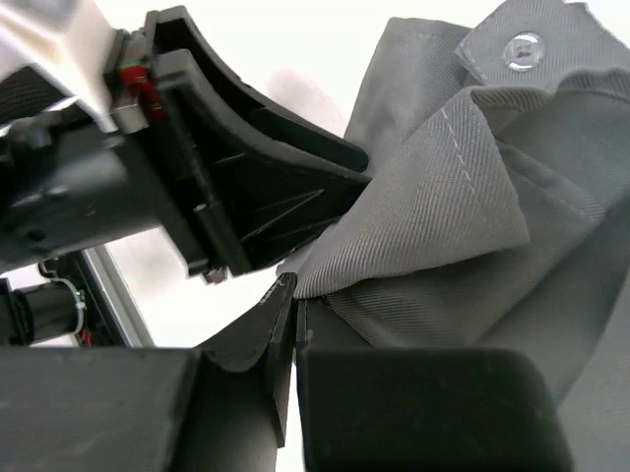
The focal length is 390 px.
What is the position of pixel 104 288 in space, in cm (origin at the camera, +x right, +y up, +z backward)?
(-23.2, -5.2, -42.2)

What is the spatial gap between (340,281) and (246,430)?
0.069 meters

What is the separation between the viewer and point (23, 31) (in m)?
0.110

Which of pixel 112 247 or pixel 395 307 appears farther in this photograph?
pixel 112 247

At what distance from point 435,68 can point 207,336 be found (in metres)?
0.270

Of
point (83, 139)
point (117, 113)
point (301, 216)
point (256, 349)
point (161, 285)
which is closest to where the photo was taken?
point (256, 349)

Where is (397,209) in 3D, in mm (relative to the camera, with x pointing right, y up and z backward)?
(27, 11, -128)

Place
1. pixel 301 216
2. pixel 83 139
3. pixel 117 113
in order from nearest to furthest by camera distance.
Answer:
1. pixel 117 113
2. pixel 83 139
3. pixel 301 216

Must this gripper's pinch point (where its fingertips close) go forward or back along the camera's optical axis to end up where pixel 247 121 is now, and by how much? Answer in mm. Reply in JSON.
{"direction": "forward", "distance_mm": 44}

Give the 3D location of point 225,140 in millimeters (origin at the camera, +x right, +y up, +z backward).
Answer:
(-34, 39, -146)

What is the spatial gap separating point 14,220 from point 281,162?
0.115 metres

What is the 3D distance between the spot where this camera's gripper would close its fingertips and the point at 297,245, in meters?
0.045

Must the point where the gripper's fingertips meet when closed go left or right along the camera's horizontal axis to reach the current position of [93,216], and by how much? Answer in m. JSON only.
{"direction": "left", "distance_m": 0.089}

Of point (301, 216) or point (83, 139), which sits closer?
point (83, 139)

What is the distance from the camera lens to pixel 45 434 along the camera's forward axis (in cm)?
3.1

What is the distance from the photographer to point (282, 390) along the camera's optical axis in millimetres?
103

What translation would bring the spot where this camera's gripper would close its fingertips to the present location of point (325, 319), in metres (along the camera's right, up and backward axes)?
(0.009, -0.003, 0.049)

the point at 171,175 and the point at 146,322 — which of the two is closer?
the point at 171,175

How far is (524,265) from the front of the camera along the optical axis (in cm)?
14.4

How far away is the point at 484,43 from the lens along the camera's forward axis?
16.4 centimetres

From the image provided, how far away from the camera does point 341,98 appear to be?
0.760ft

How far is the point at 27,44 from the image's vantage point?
0.368 feet

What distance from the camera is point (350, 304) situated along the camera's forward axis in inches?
5.37

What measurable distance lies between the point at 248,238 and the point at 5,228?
10.2 cm

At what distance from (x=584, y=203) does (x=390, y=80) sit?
111 millimetres

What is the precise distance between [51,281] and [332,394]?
50.7 centimetres

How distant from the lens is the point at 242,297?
0.301m
